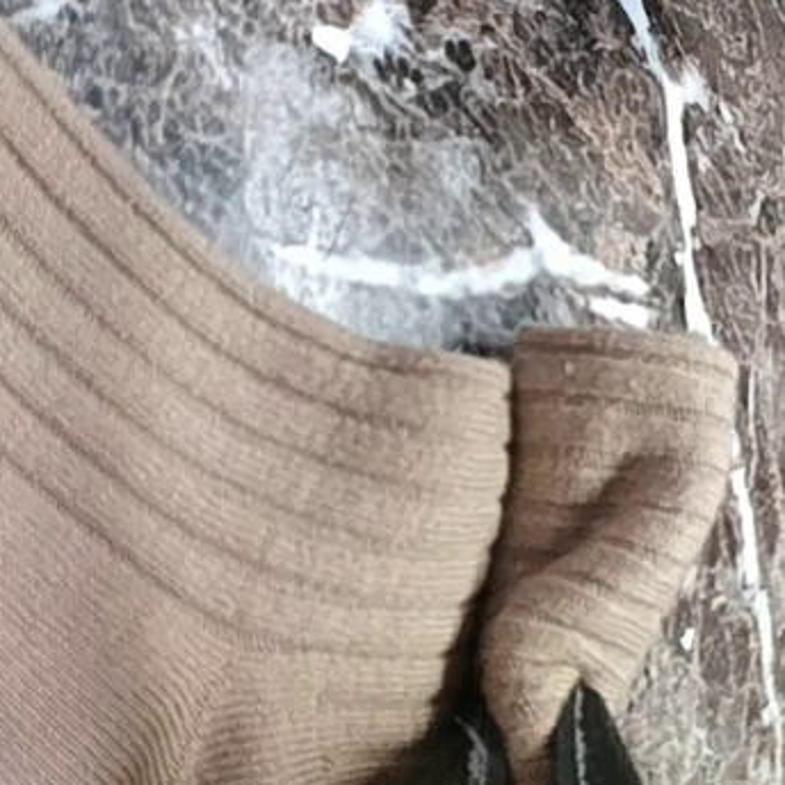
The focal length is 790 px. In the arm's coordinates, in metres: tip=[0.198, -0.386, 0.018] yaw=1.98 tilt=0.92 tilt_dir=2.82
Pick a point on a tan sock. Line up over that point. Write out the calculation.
Tan sock: pixel (149, 535)
Spot straight below the gripper: (487, 709)
Error right in the picture ~ -0.048 m
Error up in the picture ~ 0.026 m
Picture right, in the arm's axes = (cos(yaw), sin(yaw)) = (cos(1.98), sin(1.98)) = (-0.398, 0.917)
Picture up, in the arm's axes = (-sin(yaw), cos(yaw)) = (-0.917, -0.398)
Move = error right * picture right + error up * picture up = -0.048 * (-0.398, 0.917) + 0.026 * (-0.917, -0.398) = (-0.005, -0.054) m
Goal = tip + move = (0.198, -0.386) + (-0.005, -0.054) = (0.193, -0.440) m
Distance to move = sqrt((-0.005)**2 + (-0.054)**2) = 0.054 m
Lined up already (within 0.02 m)? 0.054 >= 0.02, so no
